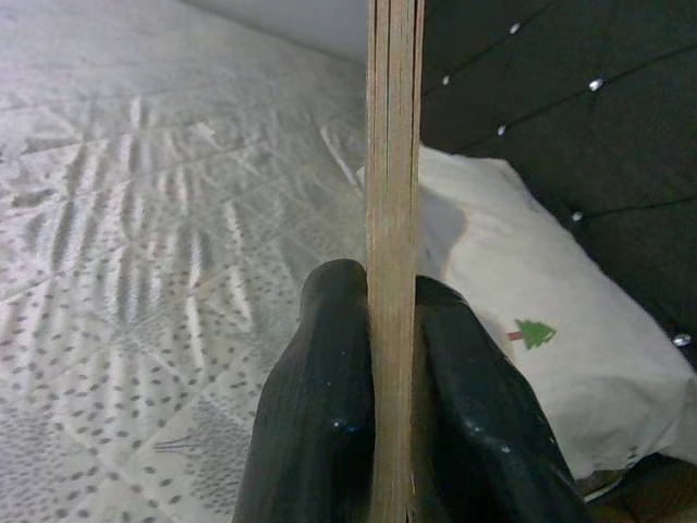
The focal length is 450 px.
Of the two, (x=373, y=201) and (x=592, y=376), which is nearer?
(x=373, y=201)

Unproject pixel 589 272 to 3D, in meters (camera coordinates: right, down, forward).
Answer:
(0.348, 0.018, 0.659)

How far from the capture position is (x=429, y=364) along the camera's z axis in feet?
0.218

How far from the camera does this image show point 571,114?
0.845m

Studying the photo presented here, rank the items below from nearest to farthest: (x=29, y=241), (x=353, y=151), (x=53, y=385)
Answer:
(x=53, y=385)
(x=29, y=241)
(x=353, y=151)

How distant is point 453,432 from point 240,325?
0.491 meters

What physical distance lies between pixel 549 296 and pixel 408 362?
0.579 m

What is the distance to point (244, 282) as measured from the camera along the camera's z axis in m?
0.575

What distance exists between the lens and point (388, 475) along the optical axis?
0.239ft

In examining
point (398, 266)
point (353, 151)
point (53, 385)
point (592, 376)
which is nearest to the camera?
point (398, 266)

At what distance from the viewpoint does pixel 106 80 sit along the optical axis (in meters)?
0.768

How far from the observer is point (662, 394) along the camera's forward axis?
0.565 metres

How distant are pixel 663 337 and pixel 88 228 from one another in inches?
30.77

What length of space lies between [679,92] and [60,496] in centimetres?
93.2

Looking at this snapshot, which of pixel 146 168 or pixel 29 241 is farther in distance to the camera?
pixel 146 168

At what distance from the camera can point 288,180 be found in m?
0.794

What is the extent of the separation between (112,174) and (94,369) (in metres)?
0.308

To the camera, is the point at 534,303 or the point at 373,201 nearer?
the point at 373,201

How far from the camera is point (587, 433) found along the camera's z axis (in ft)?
1.782

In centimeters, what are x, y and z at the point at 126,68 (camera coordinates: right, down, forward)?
(-42.8, -36.1, 82.5)

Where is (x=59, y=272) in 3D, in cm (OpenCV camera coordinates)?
(-31.7, 1.3, 47.1)

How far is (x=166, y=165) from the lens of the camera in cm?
67.5
